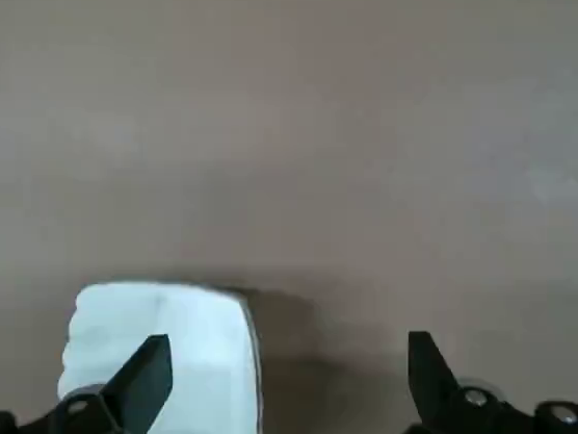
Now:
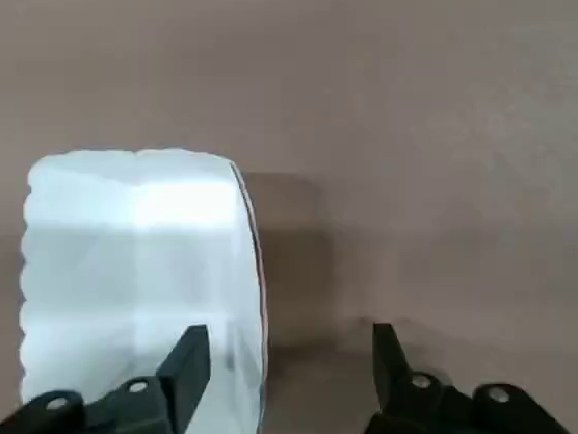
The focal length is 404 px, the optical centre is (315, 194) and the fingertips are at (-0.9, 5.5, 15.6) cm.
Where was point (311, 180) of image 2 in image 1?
[313, 299]
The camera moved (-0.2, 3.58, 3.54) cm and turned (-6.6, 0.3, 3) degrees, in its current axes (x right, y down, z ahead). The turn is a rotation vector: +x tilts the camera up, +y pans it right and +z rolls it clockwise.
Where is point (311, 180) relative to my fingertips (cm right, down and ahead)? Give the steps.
In image 1: (313, 299)
Lens distortion: small
Without the rotation = (313, 299) rotated by (6.6, -0.3, -3) degrees = (315, 251)
Disparity in y = 251 - 180 = 71 px
Pixels from centre = 251 - 194 = 57 px
Depth = (focal length * move down - pixels from centre * move ahead) / disparity = (404 * 3.58 - 57 * 3.54) / 71 = (1446.32 - 201.78) / 71 = 1244.54 / 71 = 17.5 cm
Right of the camera = (x - centre x) * depth / focal length = (311 - 315) * 17.5 / 404 = -0.2 cm
Down from the camera = (y - centre y) * depth / focal length = (180 - 194) * 17.5 / 404 = -0.6 cm
From the fingertips = (right, down, depth) - fingertips = (-0.2, -0.6, 17.5) - (-0.9, 5.5, 15.6) = (0.7, -6.1, 1.9) cm
Would closing now pinch that exact spot? no
